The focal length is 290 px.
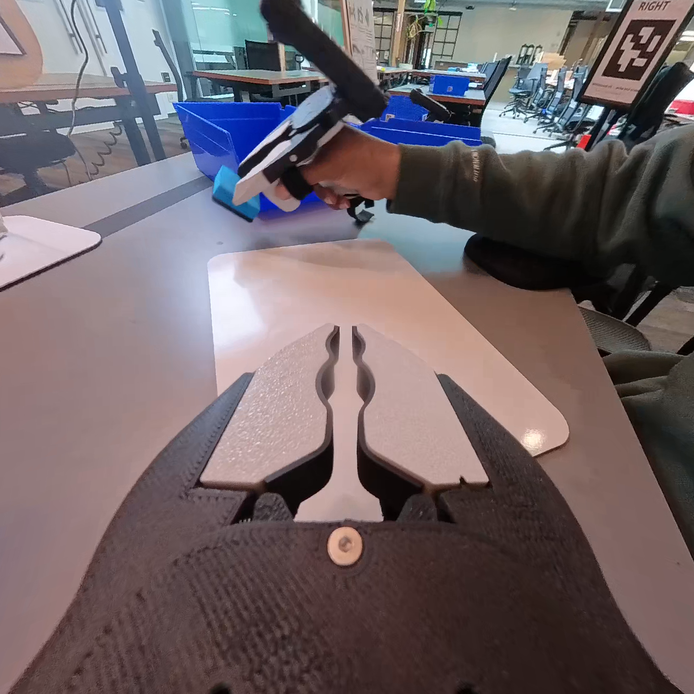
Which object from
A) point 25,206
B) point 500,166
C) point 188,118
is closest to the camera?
point 500,166

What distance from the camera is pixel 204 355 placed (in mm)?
235

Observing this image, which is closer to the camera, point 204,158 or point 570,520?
point 570,520

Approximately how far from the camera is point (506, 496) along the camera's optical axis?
0.202 ft

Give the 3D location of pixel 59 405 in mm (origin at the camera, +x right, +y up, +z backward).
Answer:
(-194, -39, -197)

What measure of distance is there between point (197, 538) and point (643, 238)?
0.439 metres

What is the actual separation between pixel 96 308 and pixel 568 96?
23.471 ft

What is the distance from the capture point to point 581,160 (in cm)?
30.5

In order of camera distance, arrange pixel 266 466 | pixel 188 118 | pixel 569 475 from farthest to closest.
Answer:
pixel 188 118
pixel 569 475
pixel 266 466

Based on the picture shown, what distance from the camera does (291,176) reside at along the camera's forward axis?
1.005 feet

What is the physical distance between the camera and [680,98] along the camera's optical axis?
2.884 meters

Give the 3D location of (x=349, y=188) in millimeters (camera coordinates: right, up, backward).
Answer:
(3, 190, -350)

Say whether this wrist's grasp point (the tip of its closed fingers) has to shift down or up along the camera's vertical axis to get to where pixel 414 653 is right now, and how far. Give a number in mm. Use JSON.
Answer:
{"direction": "down", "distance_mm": 50}

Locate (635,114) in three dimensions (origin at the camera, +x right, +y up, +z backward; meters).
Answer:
(2.228, 1.800, -2.250)

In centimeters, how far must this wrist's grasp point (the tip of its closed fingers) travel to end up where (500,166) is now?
29.5

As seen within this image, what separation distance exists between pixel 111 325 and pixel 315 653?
0.985 feet

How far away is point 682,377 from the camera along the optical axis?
21.2 centimetres

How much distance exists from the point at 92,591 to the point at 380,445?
0.058 meters

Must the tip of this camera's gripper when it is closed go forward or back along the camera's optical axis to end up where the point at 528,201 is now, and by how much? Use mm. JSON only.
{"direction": "forward", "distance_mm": 171}

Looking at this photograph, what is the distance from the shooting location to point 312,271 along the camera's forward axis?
13.11 inches

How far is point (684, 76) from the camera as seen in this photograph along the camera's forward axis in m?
1.937

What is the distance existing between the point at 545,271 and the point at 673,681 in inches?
12.50

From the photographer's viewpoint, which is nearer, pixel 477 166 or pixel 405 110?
pixel 477 166

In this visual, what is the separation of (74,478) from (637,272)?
3.902 ft

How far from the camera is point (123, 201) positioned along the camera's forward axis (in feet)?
1.481

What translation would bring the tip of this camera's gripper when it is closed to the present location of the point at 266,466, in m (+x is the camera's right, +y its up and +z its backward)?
(-0.018, -0.036, 0.078)

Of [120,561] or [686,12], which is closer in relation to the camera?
[120,561]
